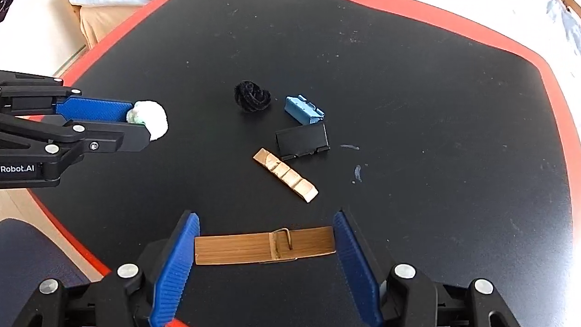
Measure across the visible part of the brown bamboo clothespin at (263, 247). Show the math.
Actual size ≈ 1.3 cm
Endpoints: (262, 232), (265, 263)
Apparent size = √((265 − 262)² + (263 − 232)²) = 31 px
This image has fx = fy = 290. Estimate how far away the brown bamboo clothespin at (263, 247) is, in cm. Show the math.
Depth = focal length × actual size ÷ apparent size = 290 × 1.3 ÷ 31 = 12.2 cm
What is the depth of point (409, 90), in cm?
26.5
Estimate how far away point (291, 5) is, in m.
0.38
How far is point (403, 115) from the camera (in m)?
0.25
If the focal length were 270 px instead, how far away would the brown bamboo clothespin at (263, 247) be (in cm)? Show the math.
Depth = focal length × actual size ÷ apparent size = 270 × 1.3 ÷ 31 = 11.3 cm
